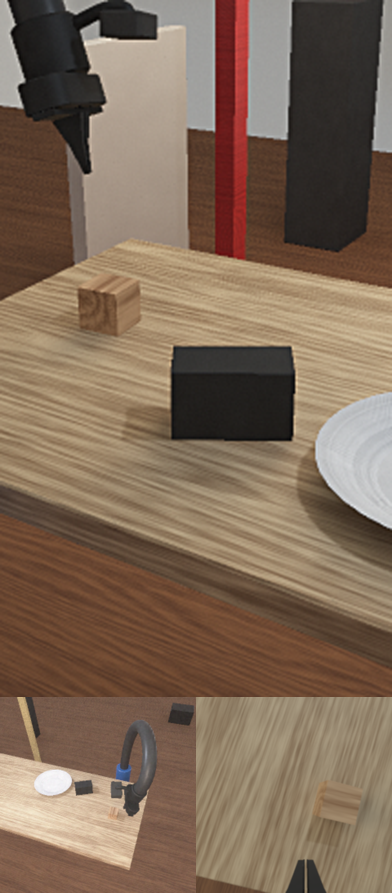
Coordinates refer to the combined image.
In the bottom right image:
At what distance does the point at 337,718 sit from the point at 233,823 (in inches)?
7.88

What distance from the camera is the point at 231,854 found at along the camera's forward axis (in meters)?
0.251

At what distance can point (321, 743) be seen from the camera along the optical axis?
26.7 cm

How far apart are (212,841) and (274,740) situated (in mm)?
152

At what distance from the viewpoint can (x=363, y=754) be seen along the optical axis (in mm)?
273

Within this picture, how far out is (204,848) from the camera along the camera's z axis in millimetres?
248

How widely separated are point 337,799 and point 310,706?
13.7cm

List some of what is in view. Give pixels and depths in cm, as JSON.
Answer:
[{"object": "block", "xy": [337, 801], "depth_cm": 22.2}]

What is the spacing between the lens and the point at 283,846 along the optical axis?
258 mm

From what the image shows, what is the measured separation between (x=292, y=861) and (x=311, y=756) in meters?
0.143

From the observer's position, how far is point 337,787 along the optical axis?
8.77 inches

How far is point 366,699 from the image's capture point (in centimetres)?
27.5

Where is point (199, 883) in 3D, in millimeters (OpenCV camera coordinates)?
(-514, 481, 1079)

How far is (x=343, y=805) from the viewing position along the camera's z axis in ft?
0.732

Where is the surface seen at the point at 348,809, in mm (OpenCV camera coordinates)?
(64, 17, 224)
